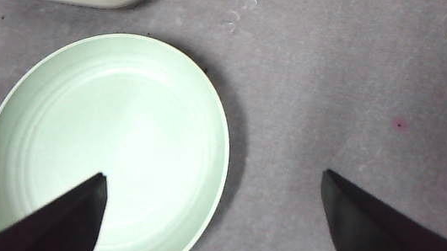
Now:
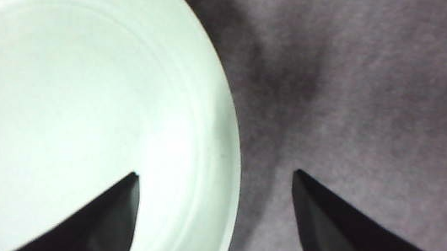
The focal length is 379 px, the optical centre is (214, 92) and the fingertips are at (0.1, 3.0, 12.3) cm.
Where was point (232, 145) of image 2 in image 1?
[224, 138]
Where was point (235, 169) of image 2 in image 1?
[226, 153]
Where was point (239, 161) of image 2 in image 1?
[228, 145]
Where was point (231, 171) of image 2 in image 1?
[223, 154]
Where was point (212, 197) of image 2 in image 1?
[212, 171]
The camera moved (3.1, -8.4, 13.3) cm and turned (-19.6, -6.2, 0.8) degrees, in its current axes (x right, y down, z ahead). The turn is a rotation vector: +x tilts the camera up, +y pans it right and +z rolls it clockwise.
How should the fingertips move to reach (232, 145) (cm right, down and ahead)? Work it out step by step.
In image 1: (224, 138)
Lens distortion: small
With the camera's turn undone = (224, 138) rotated by (19.6, 6.2, -0.8) degrees = (266, 6)
Shift in y = 6 - 145 = -139 px
Pixels from centre = 6 - 92 = -86 px
Depth = (focal length * move down - pixels from centre * move ahead) / shift = (379 * (-8.4) - (-86) * 13.3) / (-139) = (-3183.6 - (-1143.8)) / (-139) = -2039.8 / (-139) = 14.7 cm
Right of the camera = (x - centre x) * depth / focal length = (232 - 214) * 14.7 / 379 = 0.7 cm
Down from the camera = (y - centre y) * depth / focal length = (145 - 92) * 14.7 / 379 = 2.1 cm
Offset = (right, down, depth) - fingertips = (0.7, 2.1, 14.7) - (0.1, 3.0, 12.3) = (0.6, -0.9, 2.4) cm
If I closed now, would that point be between the fingertips? no
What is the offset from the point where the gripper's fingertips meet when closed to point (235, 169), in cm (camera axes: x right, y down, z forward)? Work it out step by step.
In image 1: (226, 153)
Lens distortion: small
With the camera's turn undone = (226, 153) rotated by (19.6, 6.2, -0.8) degrees = (268, 21)
Shift in y = 21 - 169 = -148 px
Pixels from centre = 21 - 92 = -71 px
Depth = (focal length * move down - pixels from centre * move ahead) / shift = (379 * (-8.4) - (-71) * 13.3) / (-148) = (-3183.6 - (-944.3)) / (-148) = -2239.3 / (-148) = 15.1 cm
Right of the camera = (x - centre x) * depth / focal length = (235 - 214) * 15.1 / 379 = 0.8 cm
Down from the camera = (y - centre y) * depth / focal length = (169 - 92) * 15.1 / 379 = 3.1 cm
Offset = (right, down, depth) - fingertips = (0.8, 3.1, 15.1) - (0.1, 3.0, 12.3) = (0.7, 0.1, 2.8) cm
If I closed now, would that point be between the fingertips? no
